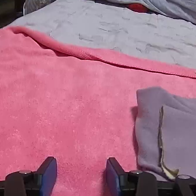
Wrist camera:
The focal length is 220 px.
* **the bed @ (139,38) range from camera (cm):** 49
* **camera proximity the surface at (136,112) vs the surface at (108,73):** surface at (136,112)
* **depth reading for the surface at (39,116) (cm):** 20
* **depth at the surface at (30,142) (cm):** 17
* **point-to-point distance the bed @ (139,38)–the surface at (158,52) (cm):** 7
